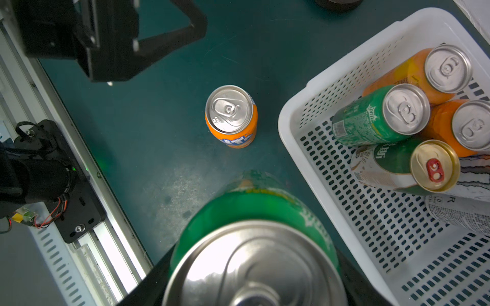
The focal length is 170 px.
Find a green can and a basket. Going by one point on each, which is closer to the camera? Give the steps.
Green can: at (388, 115), depth: about 19.3 cm
Basket: at (424, 262), depth: about 28.2 cm
Compare the depths: 19.3 < 28.2
Answer: green can
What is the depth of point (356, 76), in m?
0.248
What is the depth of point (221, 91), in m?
0.202
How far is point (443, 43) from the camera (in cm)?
24.2
